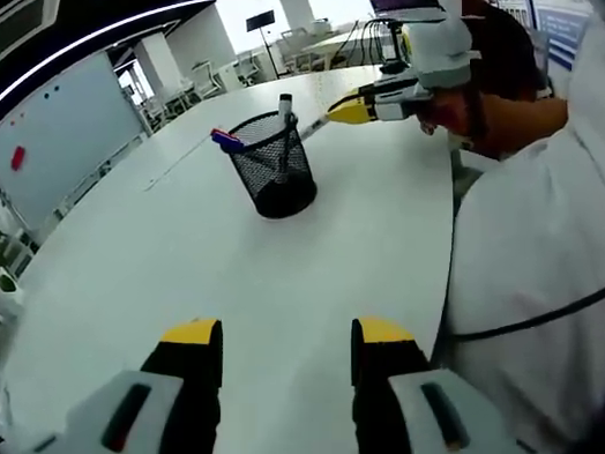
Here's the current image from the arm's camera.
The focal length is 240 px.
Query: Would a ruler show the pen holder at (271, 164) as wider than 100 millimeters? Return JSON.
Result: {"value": false}
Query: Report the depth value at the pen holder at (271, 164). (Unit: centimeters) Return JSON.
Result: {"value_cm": 24.2}
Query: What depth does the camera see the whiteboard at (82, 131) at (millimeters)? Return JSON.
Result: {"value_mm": 894}
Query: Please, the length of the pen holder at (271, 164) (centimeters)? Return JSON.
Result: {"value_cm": 12.6}
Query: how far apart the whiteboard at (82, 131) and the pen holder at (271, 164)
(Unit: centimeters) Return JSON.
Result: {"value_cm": 127.5}
